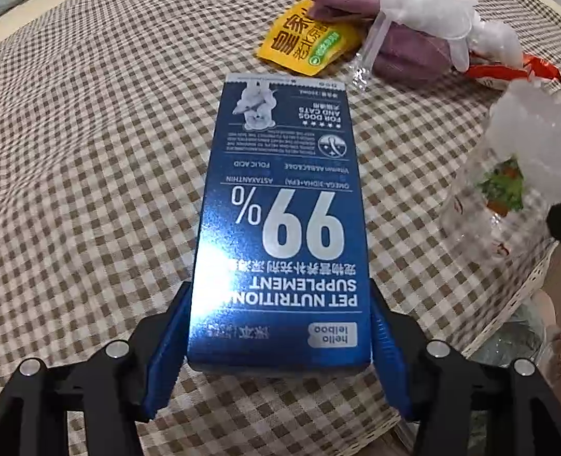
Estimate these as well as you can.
**What distance separates the checked bedspread near (44, 167) from the camera? Reply in plain English.**
Close to 0.213 m.

**What distance separates point (381, 128) from the camera? Reply in plain English.**
Close to 0.210 m.

**What distance separates the blue pet supplement box near (284, 231) from the camera? Reply in plain English.**
Close to 0.112 m.

**What distance separates point (361, 326) from the camera? Reply in plain English.**
Close to 0.099 m.

**What distance separates point (102, 205) from the camera? Reply in plain English.**
Close to 0.187 m.

